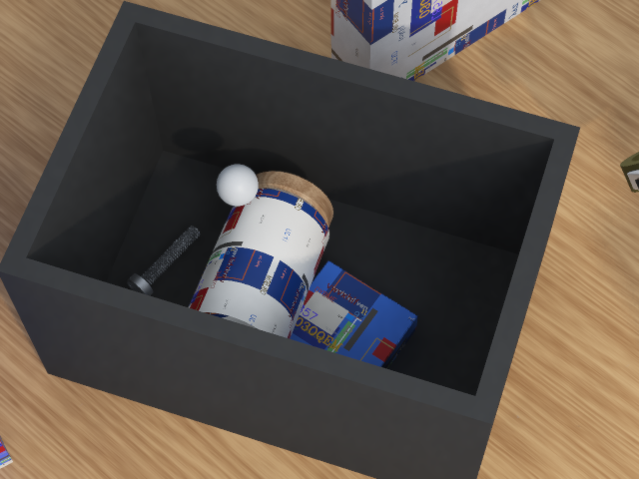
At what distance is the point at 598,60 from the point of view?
113.8 centimetres

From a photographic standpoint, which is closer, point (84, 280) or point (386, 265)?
point (84, 280)

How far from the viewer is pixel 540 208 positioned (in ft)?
2.933

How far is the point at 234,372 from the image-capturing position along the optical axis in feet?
2.961

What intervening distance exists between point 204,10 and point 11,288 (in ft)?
1.137

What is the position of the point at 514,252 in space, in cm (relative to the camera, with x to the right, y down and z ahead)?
(13.8, 1.0, 106.5)

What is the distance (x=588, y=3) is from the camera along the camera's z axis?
1.161 metres

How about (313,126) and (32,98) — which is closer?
(313,126)

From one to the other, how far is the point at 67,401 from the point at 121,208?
0.453 ft

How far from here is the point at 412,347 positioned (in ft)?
3.396

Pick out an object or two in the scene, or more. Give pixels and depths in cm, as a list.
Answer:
- bolt (163,262): 105.1 cm

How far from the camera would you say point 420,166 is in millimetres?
999

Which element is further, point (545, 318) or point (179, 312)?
point (545, 318)

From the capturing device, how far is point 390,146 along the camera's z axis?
98.8 centimetres

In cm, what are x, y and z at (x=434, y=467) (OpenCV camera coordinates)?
(7.2, 14.2, 93.7)

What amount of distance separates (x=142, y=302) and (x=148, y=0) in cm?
37.2

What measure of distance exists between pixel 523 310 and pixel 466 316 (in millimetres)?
181

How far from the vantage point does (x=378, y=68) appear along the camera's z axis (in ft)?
3.533
